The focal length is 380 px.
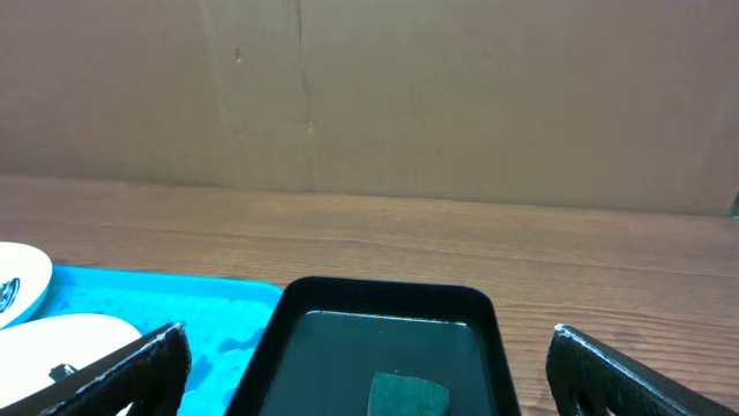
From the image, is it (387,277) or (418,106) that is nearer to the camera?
(387,277)

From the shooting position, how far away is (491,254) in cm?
46.8

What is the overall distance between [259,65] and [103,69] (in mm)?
275

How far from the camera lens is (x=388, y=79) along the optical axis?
0.53 m

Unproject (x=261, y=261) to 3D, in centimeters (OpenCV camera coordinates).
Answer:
(-12.8, 6.8, 45.9)

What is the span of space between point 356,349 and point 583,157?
1.442 feet

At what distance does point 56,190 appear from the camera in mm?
669

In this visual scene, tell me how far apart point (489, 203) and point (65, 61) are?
28.68 inches

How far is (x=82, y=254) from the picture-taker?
474 millimetres

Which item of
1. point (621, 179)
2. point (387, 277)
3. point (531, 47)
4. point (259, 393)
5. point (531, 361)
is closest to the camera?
point (259, 393)

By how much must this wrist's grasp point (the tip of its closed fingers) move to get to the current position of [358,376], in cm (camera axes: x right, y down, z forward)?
(-0.6, 10.2, 20.6)

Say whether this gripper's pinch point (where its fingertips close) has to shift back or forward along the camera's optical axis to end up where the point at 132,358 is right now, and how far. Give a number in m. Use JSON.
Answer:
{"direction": "back", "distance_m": 0.022}

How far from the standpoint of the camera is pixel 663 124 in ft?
1.66

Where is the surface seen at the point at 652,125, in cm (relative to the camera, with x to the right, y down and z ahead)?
(39.3, -11.1, 50.9)

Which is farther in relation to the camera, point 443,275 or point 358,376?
point 443,275

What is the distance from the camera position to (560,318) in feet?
1.20

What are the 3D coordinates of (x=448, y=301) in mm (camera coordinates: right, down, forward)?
(78, 89, 353)

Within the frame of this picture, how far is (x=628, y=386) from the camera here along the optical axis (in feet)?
0.22

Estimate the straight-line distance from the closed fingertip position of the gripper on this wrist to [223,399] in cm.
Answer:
24.6

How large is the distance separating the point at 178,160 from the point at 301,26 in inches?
12.97

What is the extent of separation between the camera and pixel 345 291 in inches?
14.33

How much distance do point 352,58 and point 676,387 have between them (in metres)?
0.53

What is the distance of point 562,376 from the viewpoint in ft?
0.29

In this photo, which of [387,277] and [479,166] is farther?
[479,166]

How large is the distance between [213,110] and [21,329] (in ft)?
1.27

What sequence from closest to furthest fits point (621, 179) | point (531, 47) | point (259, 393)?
point (259, 393), point (531, 47), point (621, 179)

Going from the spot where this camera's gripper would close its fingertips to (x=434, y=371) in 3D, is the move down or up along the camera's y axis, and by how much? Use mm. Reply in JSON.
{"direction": "down", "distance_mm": 99}
